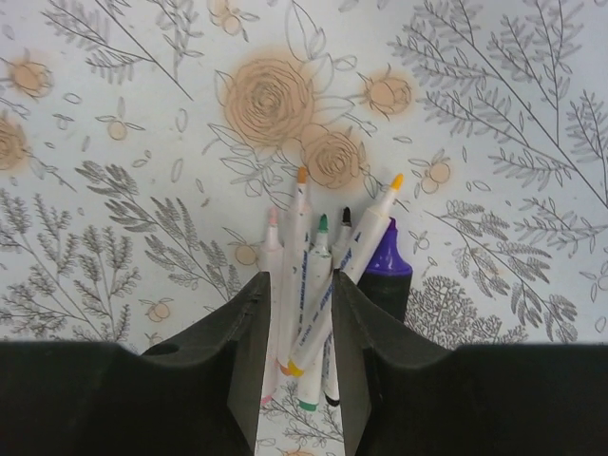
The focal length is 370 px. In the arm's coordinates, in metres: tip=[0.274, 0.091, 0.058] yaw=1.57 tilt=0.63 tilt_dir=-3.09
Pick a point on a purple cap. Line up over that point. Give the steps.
Purple cap: at (387, 261)
Going straight down, the gripper lands at: (304, 253)
Gap right in the image ≈ 0.040 m
Gap up in the image ≈ -0.002 m
Image right, in the arm's axes = (cos(yaw), sin(yaw)) = (cos(1.57), sin(1.57)) = (0.001, 1.000)
Image up, in the arm's axes = (-sin(yaw), cos(yaw)) = (-1.000, 0.001)
Move = gap right × image right + gap up × image up = 0.040 × (0.001, 1.000) + (-0.002) × (-1.000, 0.001) = (0.002, 0.040) m
New position = tip + move = (0.274, 0.091) + (0.002, 0.040) = (0.276, 0.131) m
Distance to move = √(0.002² + 0.040²) = 0.040 m
Lined up before moving (within 0.02 m)? 0.040 ≥ 0.02, so no
